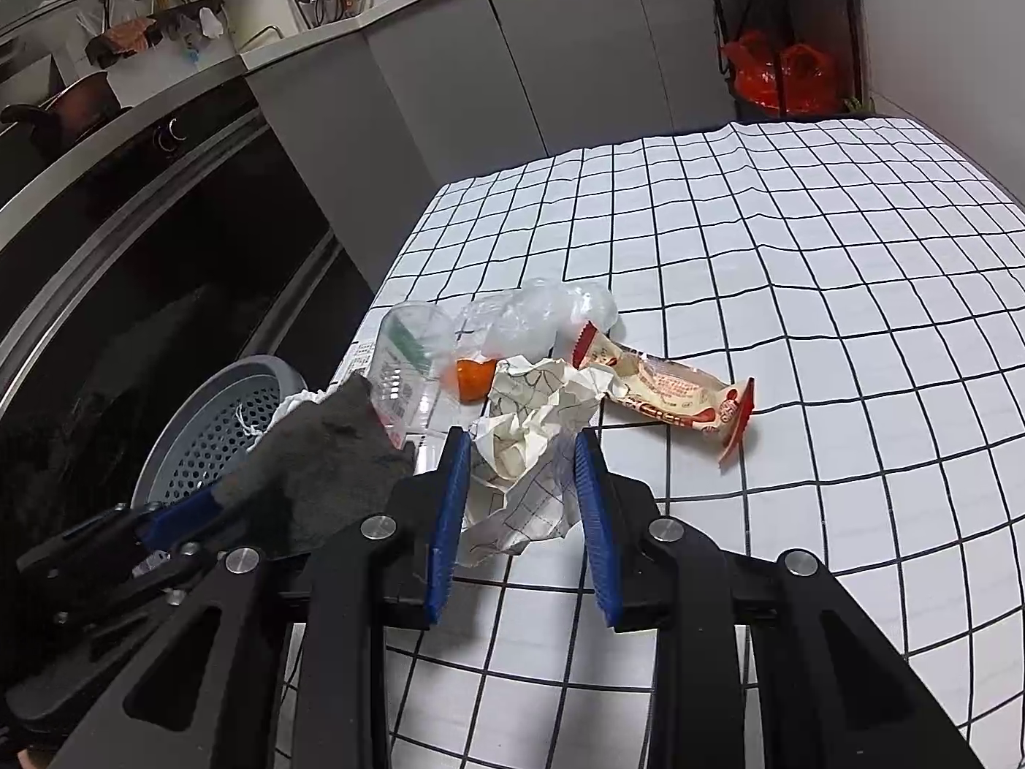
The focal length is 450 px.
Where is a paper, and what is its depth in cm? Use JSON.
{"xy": [519, 500], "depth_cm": 11.7}
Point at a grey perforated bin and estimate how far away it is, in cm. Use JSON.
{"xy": [203, 441], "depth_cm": 42.2}
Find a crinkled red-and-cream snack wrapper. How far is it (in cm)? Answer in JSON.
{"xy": [678, 395], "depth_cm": 23.3}
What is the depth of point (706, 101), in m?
0.970
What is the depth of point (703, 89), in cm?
94.6
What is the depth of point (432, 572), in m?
0.069
